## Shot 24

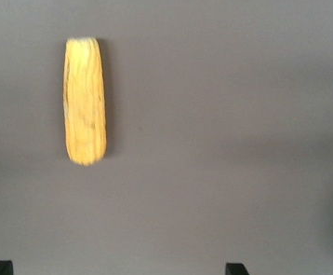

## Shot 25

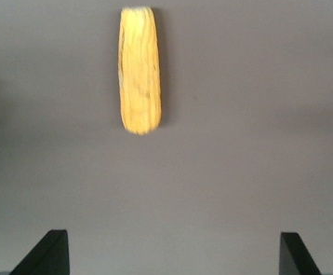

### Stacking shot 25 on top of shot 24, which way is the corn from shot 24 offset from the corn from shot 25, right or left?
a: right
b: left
b

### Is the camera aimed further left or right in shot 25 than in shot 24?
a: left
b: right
a

